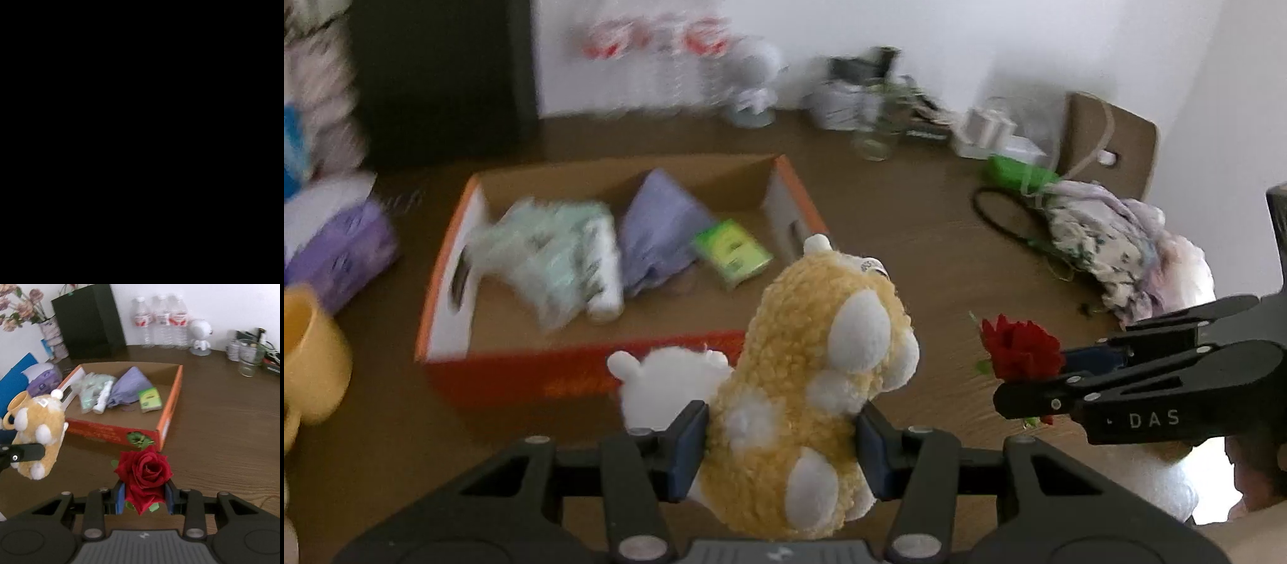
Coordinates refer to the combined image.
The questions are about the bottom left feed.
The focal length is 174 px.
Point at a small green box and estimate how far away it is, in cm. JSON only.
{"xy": [150, 400], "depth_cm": 42.1}
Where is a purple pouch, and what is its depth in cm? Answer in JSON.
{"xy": [128, 387], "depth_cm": 44.2}
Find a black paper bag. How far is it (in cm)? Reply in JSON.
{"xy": [91, 319], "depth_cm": 51.7}
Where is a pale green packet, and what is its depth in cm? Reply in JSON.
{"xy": [91, 389], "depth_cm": 45.4}
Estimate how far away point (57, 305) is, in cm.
48.8
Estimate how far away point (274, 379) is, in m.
0.450
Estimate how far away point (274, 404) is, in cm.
39.1
